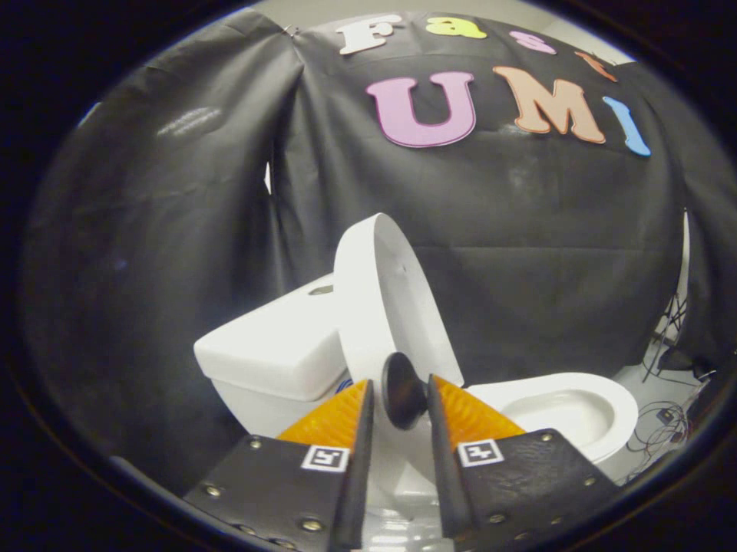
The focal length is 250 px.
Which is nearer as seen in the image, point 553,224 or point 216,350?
point 216,350

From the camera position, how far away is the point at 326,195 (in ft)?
2.297

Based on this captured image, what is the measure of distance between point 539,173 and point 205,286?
3.076ft

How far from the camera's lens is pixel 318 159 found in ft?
2.220

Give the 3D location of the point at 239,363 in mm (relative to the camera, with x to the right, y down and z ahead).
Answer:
(-89, 66, 145)

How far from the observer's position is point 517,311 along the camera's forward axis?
0.627m

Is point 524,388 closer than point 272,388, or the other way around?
point 272,388

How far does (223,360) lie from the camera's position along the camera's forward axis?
0.151 m

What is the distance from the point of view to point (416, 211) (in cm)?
66.1

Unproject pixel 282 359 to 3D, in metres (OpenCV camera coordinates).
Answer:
(-0.053, 0.056, 0.137)

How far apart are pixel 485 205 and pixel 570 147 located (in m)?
0.388

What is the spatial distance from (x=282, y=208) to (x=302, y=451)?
74.8 cm

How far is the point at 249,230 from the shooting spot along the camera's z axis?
0.619 m

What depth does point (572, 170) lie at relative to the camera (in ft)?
1.610

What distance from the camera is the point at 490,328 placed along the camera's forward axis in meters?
0.663

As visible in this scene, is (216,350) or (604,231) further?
(604,231)

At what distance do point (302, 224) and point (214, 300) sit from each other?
345 mm

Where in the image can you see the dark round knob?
(400, 390)
